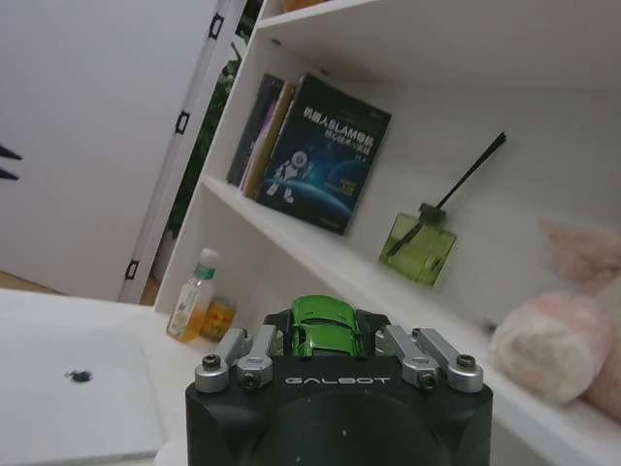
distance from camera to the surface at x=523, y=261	0.186 meters.
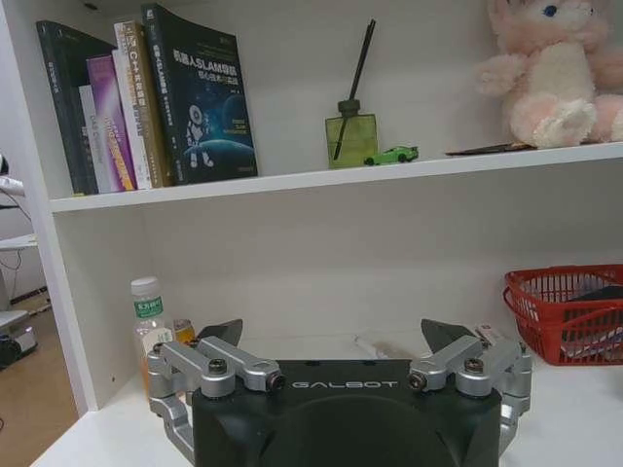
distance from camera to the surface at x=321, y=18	0.671 meters.
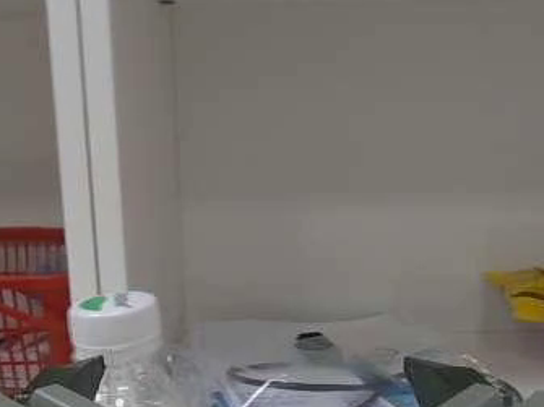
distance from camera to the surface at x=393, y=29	0.596 meters.
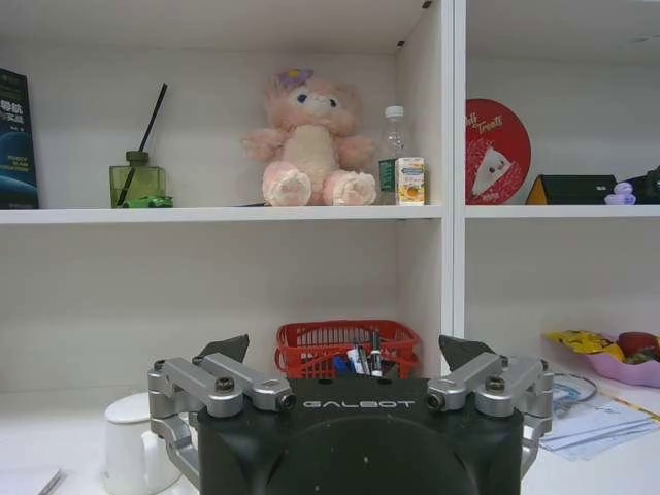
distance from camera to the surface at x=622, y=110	0.882 meters.
